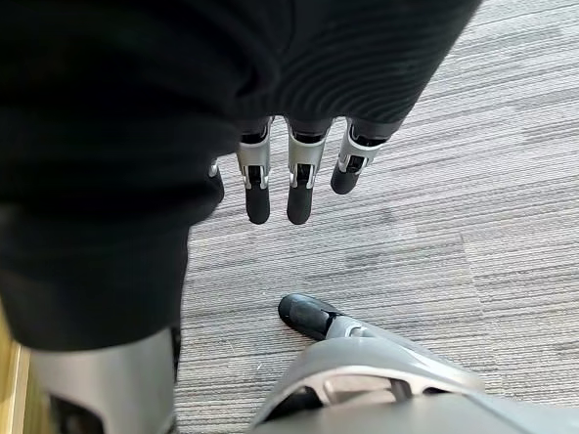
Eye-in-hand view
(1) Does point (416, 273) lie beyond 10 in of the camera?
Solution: Yes.
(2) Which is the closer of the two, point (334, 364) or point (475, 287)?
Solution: point (334, 364)
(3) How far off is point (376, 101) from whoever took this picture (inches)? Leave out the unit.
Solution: 3.0
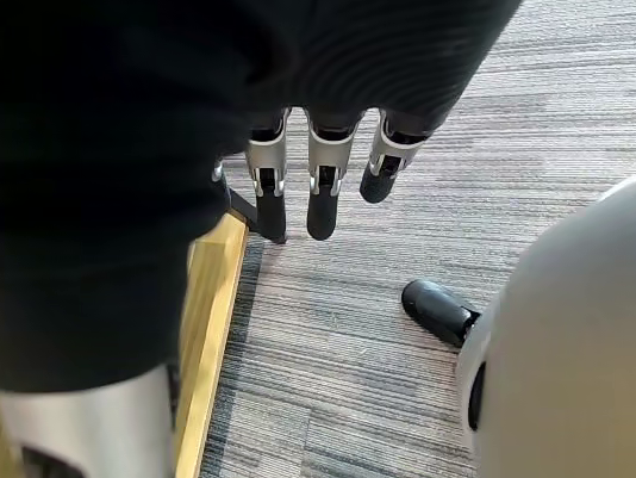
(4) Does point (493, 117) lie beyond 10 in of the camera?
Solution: Yes.
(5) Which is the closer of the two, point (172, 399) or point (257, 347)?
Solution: point (172, 399)
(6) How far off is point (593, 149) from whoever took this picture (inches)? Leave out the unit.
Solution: 20.5
